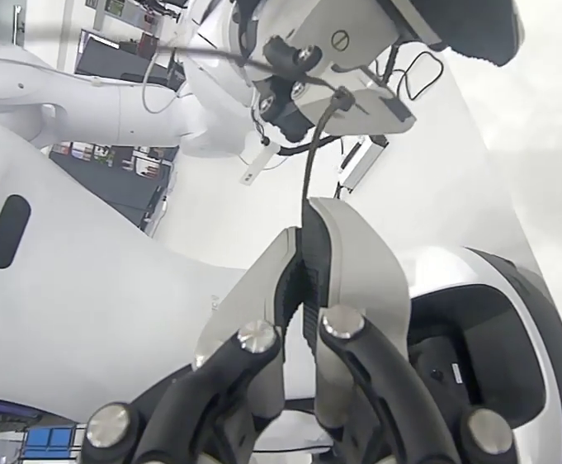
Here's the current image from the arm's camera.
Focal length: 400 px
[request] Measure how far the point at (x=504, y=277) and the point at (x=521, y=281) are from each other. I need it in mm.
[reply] Roughly 53 millimetres.
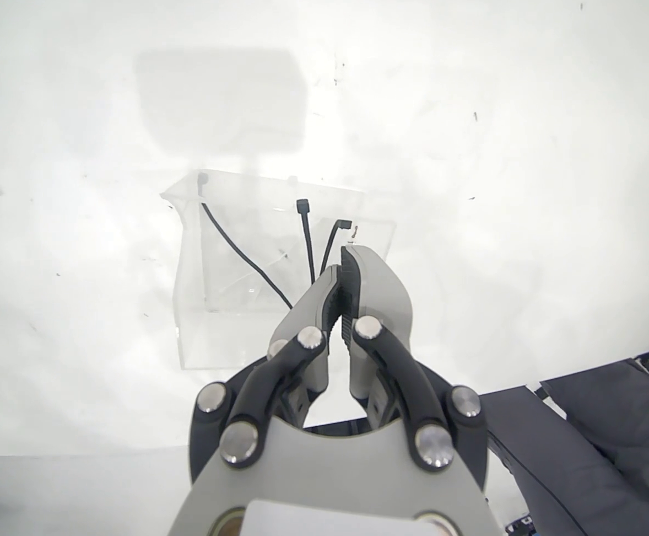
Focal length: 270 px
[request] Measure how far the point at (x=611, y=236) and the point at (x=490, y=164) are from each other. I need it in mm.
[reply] Roughly 140 millimetres.
